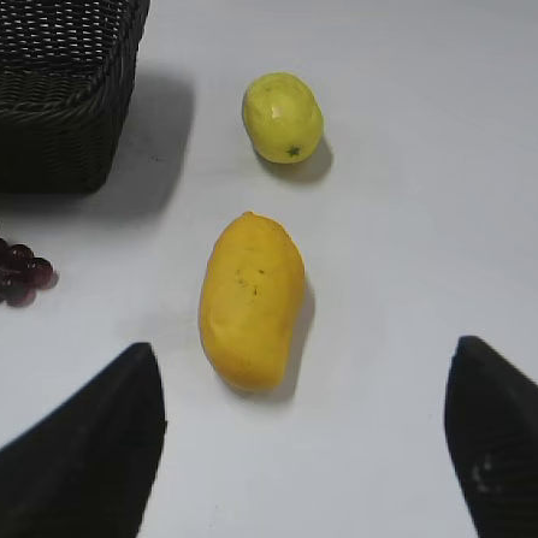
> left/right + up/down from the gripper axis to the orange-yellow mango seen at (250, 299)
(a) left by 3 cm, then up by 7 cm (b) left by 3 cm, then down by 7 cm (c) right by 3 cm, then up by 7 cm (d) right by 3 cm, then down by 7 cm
b
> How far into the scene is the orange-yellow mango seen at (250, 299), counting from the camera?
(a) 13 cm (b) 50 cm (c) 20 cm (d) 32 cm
d
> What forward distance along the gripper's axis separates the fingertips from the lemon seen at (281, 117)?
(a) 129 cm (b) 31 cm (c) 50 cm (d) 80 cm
b
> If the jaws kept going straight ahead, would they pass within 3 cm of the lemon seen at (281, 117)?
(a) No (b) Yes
b
